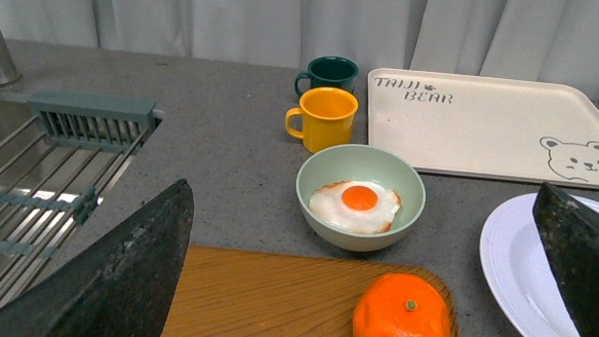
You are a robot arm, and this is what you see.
- How much farther forward along the gripper's pointing direction is the green bowl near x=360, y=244 than the fingertips (mm)? Just the number.
= 193
- am i left of the mandarin
= yes
- In the image seen by the wrist camera, must the arm shift upward or downward to aim at the mandarin?
= down
- Tell me the along-axis distance from the gripper's tips to the mandarin. In mm, please. Just the number.
= 104
